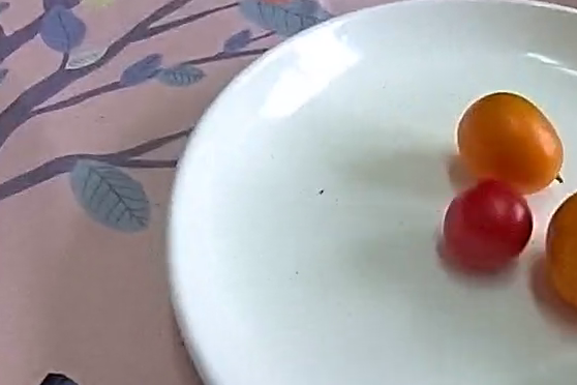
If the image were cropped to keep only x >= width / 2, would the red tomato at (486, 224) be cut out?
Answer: no
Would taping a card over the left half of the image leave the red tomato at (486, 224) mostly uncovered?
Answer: yes
